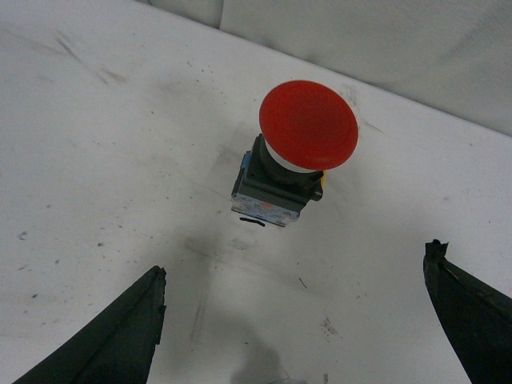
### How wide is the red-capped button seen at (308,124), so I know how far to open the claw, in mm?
37 mm.

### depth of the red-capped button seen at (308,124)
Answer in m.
0.115 m.

